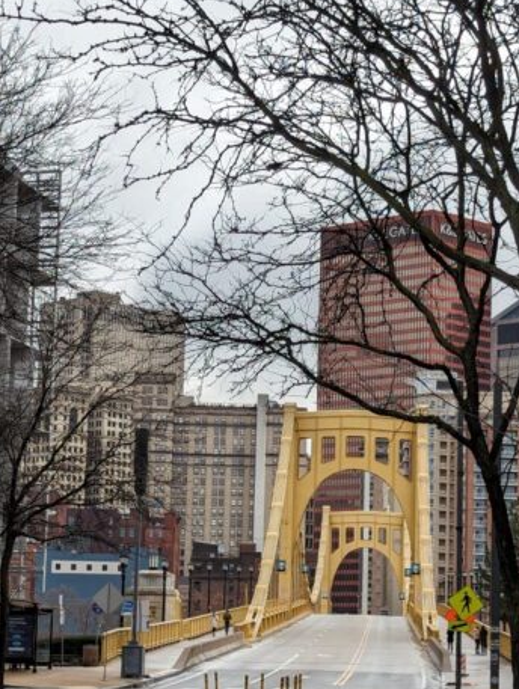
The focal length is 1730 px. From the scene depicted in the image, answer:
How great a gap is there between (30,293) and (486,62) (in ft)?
63.0

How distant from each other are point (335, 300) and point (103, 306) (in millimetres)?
22189

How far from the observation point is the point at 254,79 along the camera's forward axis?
49.4 feet

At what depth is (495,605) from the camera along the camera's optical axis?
2488 cm

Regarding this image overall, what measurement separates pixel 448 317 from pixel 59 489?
105ft

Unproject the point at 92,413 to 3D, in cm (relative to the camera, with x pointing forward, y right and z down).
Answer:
(4318, -417, 173)

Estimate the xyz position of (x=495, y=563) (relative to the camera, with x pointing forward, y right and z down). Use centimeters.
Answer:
(2843, 389, 360)

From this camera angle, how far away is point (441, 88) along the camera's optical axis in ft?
45.7

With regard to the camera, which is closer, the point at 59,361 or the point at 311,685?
the point at 59,361

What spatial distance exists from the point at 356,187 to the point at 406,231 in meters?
3.31

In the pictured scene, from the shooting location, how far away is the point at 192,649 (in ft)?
228

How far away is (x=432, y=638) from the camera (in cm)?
7924

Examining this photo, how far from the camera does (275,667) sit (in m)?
64.5

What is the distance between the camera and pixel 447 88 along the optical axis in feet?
46.1

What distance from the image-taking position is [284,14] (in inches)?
574

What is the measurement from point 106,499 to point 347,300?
79.4 ft

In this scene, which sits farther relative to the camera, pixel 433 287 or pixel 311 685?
pixel 311 685

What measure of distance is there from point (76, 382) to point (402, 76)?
32855mm

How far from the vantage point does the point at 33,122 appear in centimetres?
2831

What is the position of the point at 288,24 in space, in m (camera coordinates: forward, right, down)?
(14.79, 0.25, -2.74)
